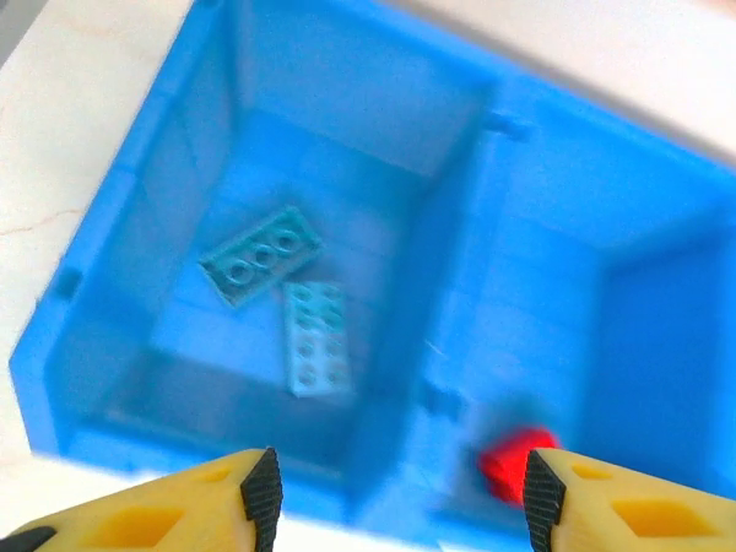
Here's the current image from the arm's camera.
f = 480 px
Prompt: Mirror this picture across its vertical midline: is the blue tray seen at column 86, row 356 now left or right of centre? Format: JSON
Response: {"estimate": "right"}

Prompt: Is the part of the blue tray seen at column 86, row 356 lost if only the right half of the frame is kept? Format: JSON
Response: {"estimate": "yes"}

